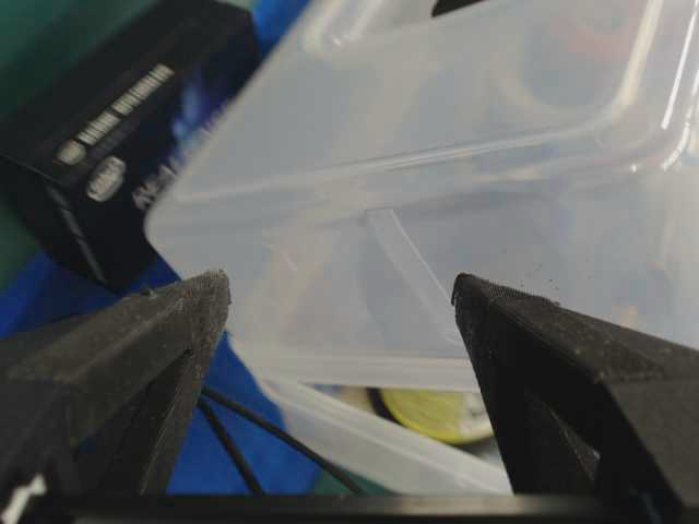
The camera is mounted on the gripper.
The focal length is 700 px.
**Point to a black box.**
column 110, row 163

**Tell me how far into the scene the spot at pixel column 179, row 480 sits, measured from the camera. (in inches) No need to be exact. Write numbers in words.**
thirteen inches

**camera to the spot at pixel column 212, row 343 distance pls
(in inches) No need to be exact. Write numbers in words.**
six inches

